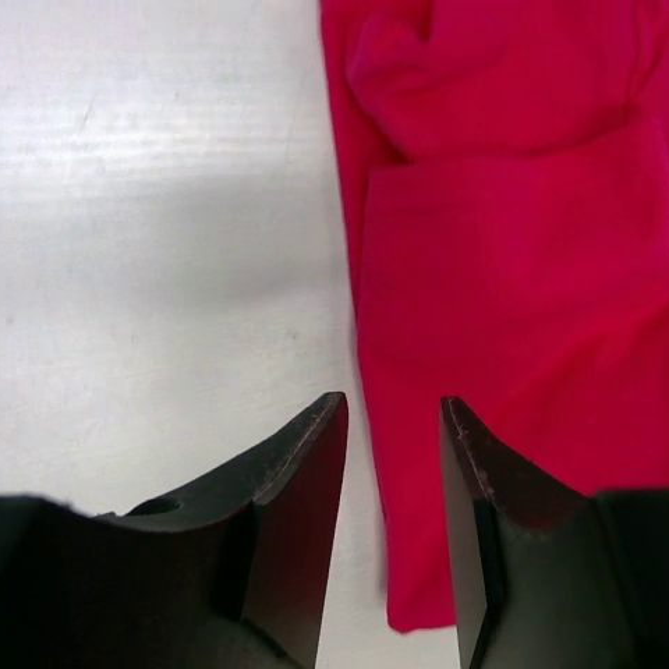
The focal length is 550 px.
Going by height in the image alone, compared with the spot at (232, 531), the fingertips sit higher.
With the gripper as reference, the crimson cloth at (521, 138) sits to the right.
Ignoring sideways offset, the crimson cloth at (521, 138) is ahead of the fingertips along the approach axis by 6 inches.
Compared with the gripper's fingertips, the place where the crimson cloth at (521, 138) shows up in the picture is higher.
